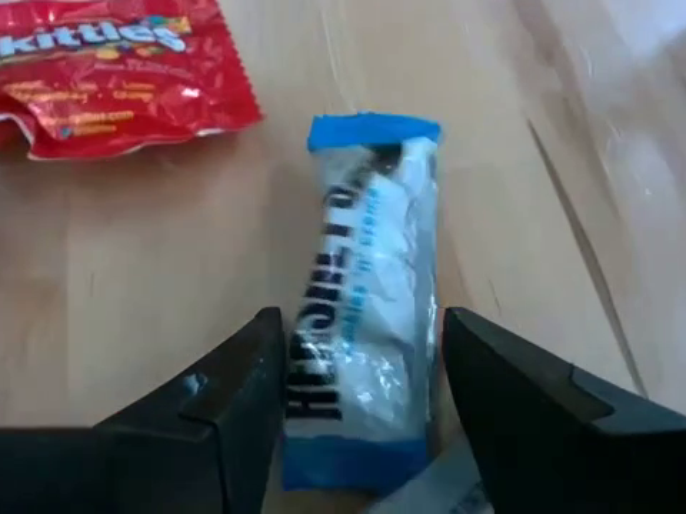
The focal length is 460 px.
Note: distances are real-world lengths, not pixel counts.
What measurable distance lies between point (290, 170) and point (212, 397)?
0.252ft

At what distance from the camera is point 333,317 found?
93 mm

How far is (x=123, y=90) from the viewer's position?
0.375ft

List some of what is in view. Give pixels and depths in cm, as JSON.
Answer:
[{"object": "blue-and-white candy bar", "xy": [363, 271], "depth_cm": 9.7}]

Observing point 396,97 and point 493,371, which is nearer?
point 493,371

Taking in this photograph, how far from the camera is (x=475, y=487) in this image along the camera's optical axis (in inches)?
3.82

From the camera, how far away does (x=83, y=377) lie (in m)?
0.105

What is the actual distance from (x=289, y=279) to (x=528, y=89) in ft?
0.310

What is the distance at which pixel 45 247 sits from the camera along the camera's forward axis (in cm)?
11.5

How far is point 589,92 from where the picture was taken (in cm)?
14.5

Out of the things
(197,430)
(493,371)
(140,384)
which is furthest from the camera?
(140,384)

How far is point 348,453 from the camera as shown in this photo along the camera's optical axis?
90 mm

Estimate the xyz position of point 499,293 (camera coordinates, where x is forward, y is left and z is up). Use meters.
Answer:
(0.118, -0.039, -0.009)

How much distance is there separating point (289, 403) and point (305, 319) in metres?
0.016

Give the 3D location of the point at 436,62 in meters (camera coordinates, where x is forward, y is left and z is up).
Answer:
(0.146, -0.029, 0.061)

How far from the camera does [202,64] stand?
0.131 m

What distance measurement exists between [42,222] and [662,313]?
160 mm

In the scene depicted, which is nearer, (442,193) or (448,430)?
(448,430)
